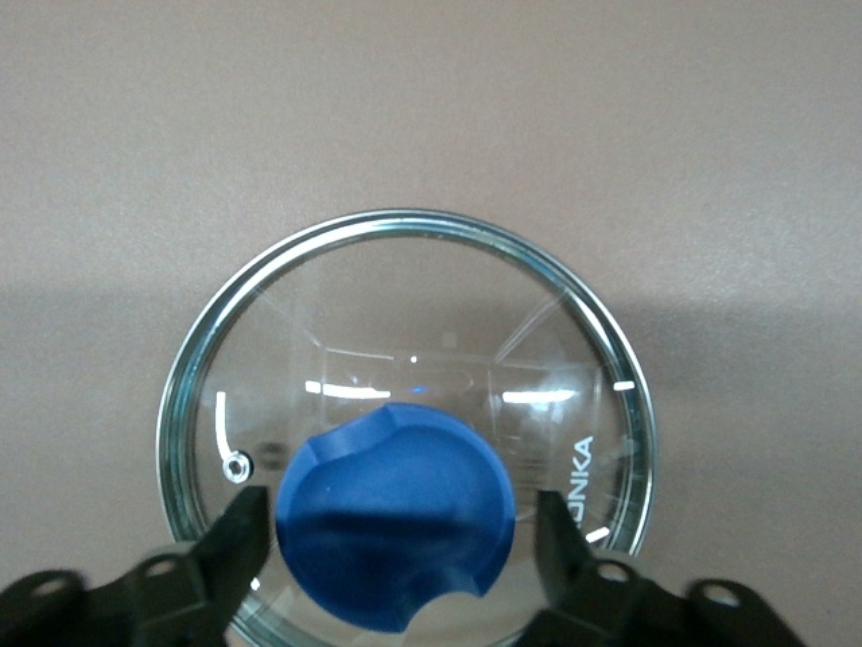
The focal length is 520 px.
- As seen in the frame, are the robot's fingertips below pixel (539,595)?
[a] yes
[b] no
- b
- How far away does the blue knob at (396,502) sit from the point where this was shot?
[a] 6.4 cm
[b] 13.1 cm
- b
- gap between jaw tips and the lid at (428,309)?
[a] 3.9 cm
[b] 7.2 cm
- b
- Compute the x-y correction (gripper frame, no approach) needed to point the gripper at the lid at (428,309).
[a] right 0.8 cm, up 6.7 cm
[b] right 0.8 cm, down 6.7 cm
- a
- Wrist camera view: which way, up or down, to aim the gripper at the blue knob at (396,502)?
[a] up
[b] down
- a
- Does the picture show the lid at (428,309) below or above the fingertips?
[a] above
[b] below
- a
